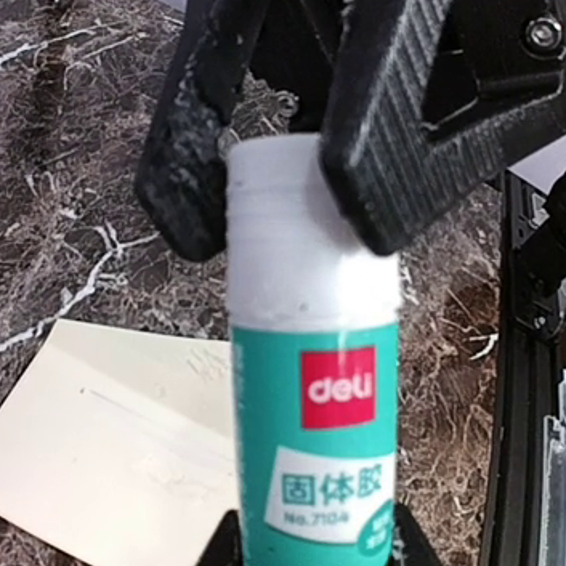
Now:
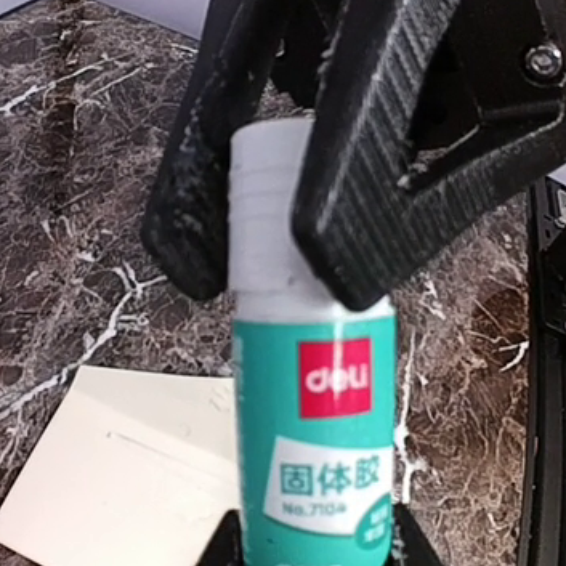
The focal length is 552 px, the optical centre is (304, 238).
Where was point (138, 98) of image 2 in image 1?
[129, 65]
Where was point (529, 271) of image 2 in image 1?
[501, 267]
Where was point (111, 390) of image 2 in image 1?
[86, 346]
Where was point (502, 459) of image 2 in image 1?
[469, 445]
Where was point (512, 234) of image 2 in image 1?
[486, 231]
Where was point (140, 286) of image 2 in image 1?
[121, 246]
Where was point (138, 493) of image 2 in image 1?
[109, 451]
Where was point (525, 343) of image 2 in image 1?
[494, 335]
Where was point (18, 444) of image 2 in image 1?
out of view
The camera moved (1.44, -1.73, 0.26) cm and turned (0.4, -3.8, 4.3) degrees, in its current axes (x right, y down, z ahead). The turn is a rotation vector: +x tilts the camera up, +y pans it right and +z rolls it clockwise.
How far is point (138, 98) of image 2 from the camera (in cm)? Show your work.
In image 1: (129, 65)
Lens distortion: too large to triangulate
Estimated depth ≈ 55.4 cm
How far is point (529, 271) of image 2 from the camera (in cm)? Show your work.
In image 1: (501, 267)
Lens distortion: too large to triangulate
Estimated depth ≈ 56.3 cm
